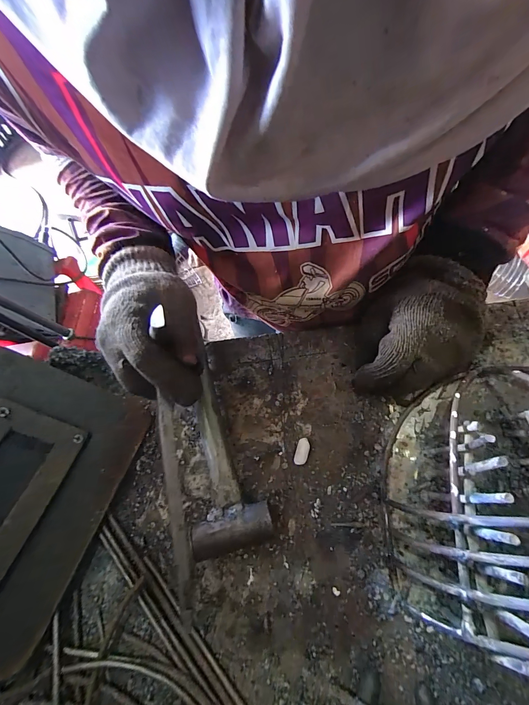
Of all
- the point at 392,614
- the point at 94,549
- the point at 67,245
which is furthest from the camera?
the point at 67,245

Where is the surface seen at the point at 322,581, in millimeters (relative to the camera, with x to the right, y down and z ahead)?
(48, 190, 254)

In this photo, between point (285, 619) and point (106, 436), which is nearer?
point (285, 619)

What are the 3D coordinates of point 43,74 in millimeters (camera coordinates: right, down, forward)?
(-126, -159, 175)

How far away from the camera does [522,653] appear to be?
0.159 m

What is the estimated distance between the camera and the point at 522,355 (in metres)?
0.302

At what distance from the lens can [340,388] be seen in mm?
317

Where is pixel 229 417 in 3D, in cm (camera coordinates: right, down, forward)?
(-3.7, 6.7, 31.8)

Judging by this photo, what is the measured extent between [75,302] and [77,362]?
3.598ft

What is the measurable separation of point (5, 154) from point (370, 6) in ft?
9.234

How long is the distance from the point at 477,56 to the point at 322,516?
311 millimetres

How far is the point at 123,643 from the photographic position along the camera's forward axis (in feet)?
0.814

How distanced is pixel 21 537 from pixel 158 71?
33.1 centimetres

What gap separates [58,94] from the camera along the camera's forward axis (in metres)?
0.183

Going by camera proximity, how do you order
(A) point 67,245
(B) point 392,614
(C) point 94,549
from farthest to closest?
1. (A) point 67,245
2. (C) point 94,549
3. (B) point 392,614

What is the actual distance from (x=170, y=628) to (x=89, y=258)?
4.777 feet

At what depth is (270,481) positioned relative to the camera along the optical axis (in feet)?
0.947

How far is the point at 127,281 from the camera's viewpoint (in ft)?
0.822

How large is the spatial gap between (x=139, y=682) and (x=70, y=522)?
0.432 feet

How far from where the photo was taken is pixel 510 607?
0.166 meters

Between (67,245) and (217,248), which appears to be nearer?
(217,248)

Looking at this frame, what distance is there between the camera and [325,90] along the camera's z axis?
0.501 feet

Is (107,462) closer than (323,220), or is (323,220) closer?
(323,220)
